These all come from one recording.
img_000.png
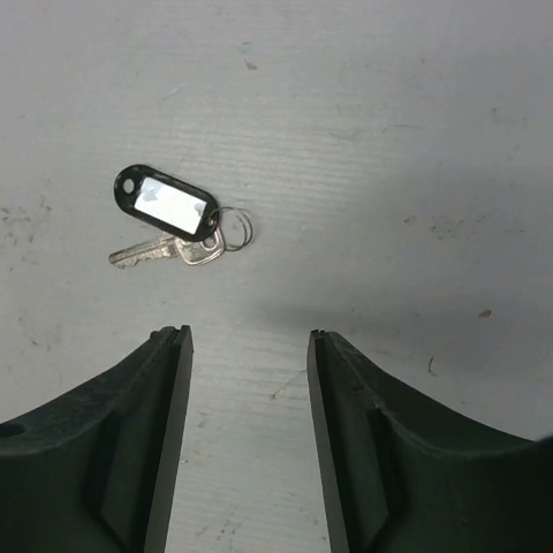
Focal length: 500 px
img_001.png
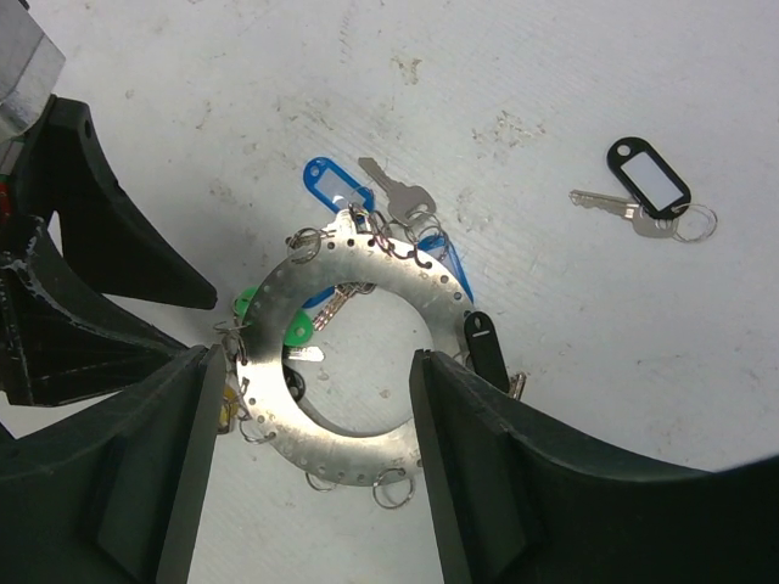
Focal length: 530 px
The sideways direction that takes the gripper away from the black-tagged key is left.
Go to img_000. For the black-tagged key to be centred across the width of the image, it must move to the right.
